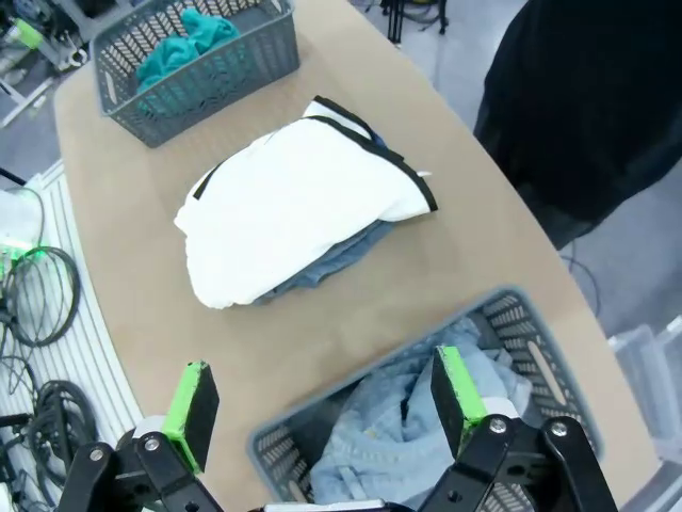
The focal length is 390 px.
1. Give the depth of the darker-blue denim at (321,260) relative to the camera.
45.9 cm, roughly.
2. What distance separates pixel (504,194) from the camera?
The camera is 48.9 cm from pixel (504,194).
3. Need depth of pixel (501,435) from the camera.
8.9 cm or so.
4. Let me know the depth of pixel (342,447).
Pixel (342,447) sits about 34.5 cm away.
